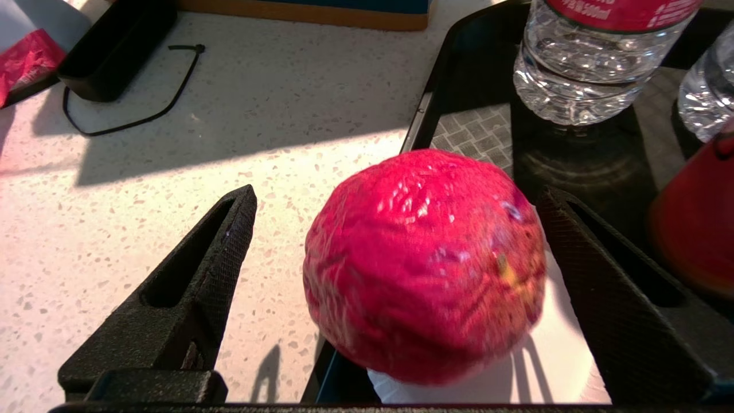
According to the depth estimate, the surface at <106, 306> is 18.7 centimetres from the camera.
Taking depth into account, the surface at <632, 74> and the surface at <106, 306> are 28.0 centimetres apart.
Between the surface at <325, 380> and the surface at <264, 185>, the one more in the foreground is the surface at <325, 380>.
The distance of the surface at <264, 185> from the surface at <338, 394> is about 11.7 centimetres.
